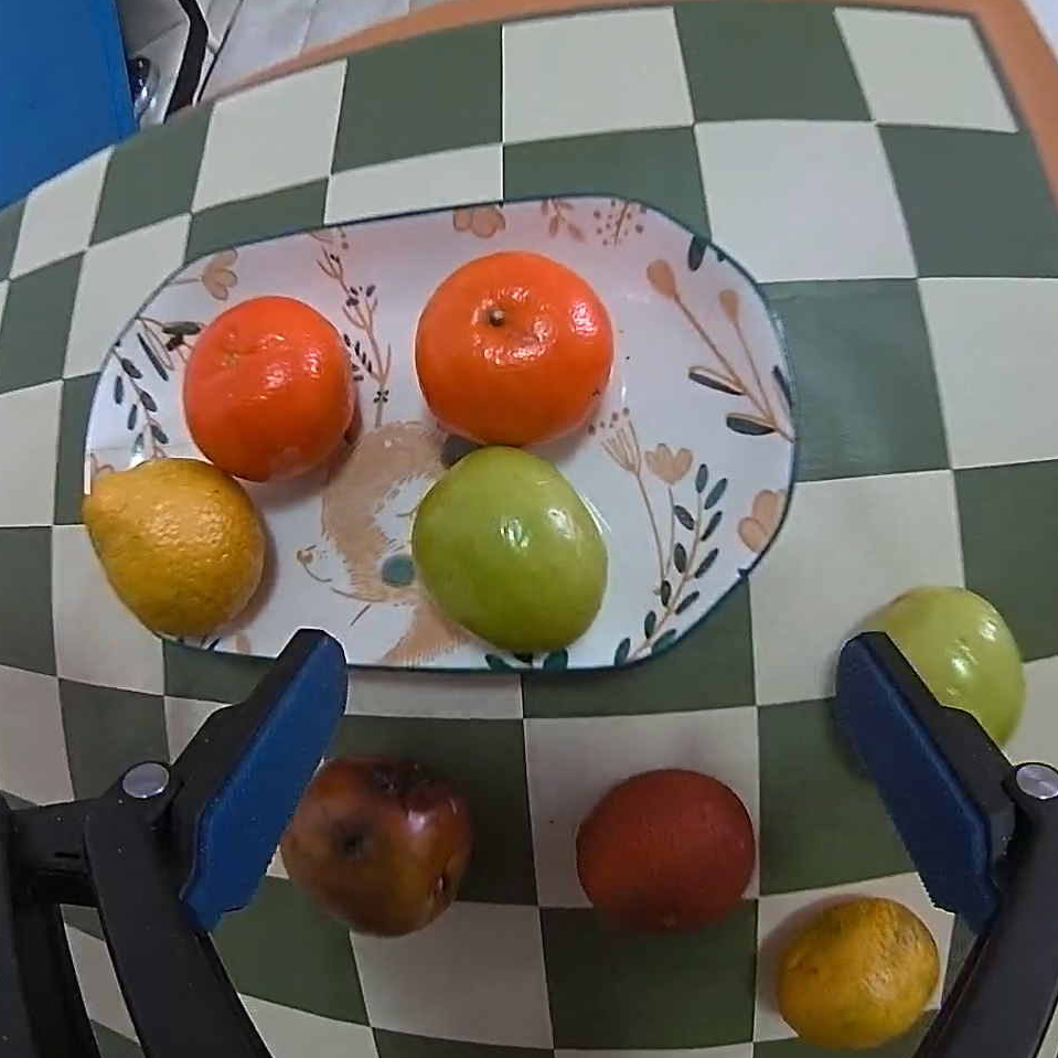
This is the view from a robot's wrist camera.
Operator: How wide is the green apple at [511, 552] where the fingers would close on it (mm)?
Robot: ~58 mm.
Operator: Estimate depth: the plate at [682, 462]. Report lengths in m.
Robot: ~0.225 m.
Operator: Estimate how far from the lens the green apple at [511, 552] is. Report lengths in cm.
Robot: ~17.9 cm.
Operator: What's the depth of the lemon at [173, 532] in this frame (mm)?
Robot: ~182 mm.
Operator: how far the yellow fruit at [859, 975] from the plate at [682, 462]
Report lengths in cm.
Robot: ~18.5 cm.
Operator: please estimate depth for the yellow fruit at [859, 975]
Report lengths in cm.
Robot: ~15.6 cm.
